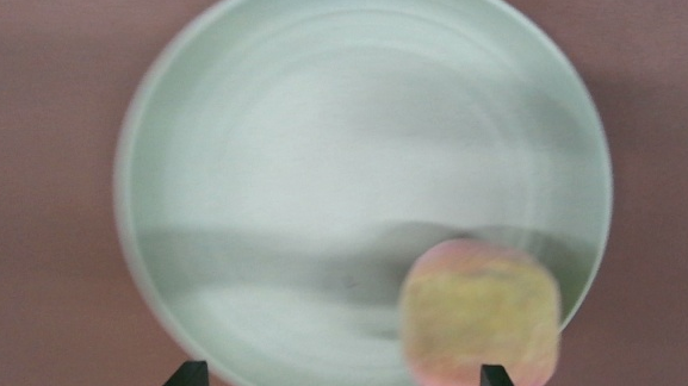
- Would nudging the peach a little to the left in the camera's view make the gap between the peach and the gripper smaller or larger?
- Smaller
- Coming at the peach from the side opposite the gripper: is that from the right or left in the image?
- Right
